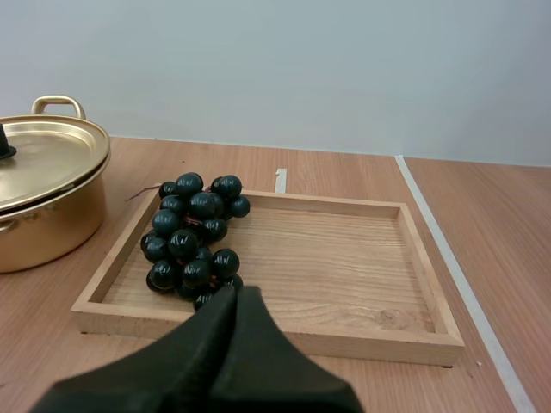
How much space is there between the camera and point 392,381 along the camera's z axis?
0.715 ft

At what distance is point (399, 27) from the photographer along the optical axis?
0.383 metres

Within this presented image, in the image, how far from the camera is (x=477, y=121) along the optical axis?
444 millimetres

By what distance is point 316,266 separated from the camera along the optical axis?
287 mm

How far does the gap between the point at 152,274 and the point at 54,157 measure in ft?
0.479

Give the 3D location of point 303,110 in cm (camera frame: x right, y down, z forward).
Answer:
(3.5, -13.4, 44.8)

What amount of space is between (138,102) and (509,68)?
47.8cm

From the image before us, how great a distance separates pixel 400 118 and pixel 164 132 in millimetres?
330

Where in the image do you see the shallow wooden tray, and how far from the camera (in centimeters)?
(344, 267), 28.7 centimeters

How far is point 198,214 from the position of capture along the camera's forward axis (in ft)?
0.859

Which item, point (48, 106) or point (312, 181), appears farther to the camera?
point (48, 106)

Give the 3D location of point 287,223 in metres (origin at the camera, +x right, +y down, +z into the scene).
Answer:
(0.009, 0.013, 0.331)

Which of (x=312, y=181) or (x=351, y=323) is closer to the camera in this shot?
(x=351, y=323)

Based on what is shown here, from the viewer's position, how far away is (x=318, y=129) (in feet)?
1.517

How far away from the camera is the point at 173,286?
237 millimetres

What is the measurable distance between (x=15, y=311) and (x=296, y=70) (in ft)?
1.230

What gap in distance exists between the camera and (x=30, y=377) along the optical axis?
0.208 metres

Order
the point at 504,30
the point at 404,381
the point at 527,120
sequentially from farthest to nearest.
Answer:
1. the point at 527,120
2. the point at 504,30
3. the point at 404,381
